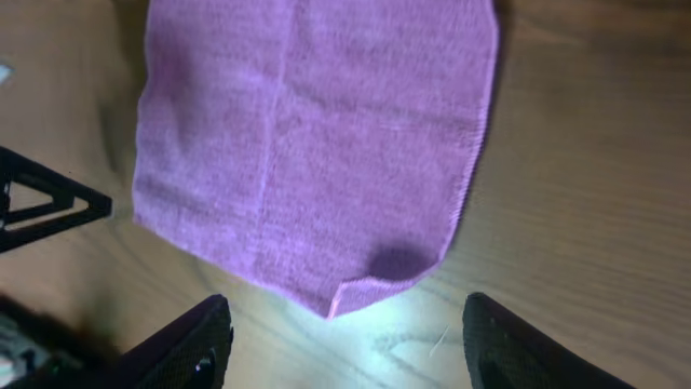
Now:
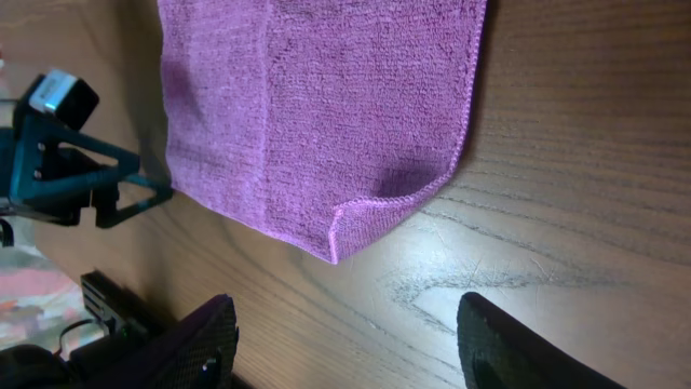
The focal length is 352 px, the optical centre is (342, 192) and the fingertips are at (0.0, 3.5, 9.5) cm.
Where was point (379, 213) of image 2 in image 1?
[383, 292]
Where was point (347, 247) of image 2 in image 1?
[344, 311]
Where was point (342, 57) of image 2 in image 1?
[350, 147]
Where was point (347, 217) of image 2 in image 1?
[352, 291]
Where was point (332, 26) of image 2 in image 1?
[343, 119]
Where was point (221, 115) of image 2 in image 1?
[210, 164]
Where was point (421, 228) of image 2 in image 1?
[404, 295]
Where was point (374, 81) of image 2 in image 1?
[378, 173]
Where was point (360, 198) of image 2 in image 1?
[368, 279]
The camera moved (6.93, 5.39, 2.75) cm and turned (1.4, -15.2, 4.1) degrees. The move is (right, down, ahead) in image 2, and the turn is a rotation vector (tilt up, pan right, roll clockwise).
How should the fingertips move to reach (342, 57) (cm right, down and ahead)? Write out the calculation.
In image 1: (350, 147)
Lens distortion: small
Without the rotation = (350, 147) rotated by (-1.4, 15.2, -4.1) degrees = (443, 150)
Parallax in x = 443 − 342 = 101 px
Pixels from centre = 443 − 342 = 101 px
Depth = (focal length × move right − pixels from centre × move ahead) ÷ parallax = (352 × 6.93 − 101 × 2.75) ÷ 101 = (2439.36 − 277.75) ÷ 101 = 2161.61 ÷ 101 = 21.4 cm
Right of the camera = (x − centre x) × depth ÷ focal length = (342 − 342) × 21.4 ÷ 352 = 0.0 cm
Down from the camera = (y − centre y) × depth ÷ focal length = (57 − 192) × 21.4 ÷ 352 = -8.2 cm
From the fingertips = (right, down, depth) − fingertips = (0.0, -8.2, 21.4) − (0.0, 3.5, 9.5) = (0.0, -11.7, 11.9) cm
Between the fingers? no
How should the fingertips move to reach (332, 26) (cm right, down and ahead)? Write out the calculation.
In image 1: (343, 119)
Lens distortion: small
Without the rotation = (343, 119) rotated by (-1.4, 15.2, -4.1) degrees = (433, 122)
Parallax in x = 433 − 332 = 101 px
Pixels from centre = 433 − 342 = 91 px
Depth = (focal length × move right − pixels from centre × move ahead) ÷ parallax = (352 × 6.93 − 91 × 2.75) ÷ 101 = (2439.36 − 250.25) ÷ 101 = 2189.11 ÷ 101 = 21.7 cm
Right of the camera = (x − centre x) × depth ÷ focal length = (332 − 342) × 21.7 ÷ 352 = -0.6 cm
Down from the camera = (y − centre y) × depth ÷ focal length = (26 − 192) × 21.7 ÷ 352 = -10.2 cm
From the fingertips = (right, down, depth) − fingertips = (-0.6, -10.2, 21.7) − (0.0, 3.5, 9.5) = (-0.6, -13.7, 12.2) cm
Between the fingers? no
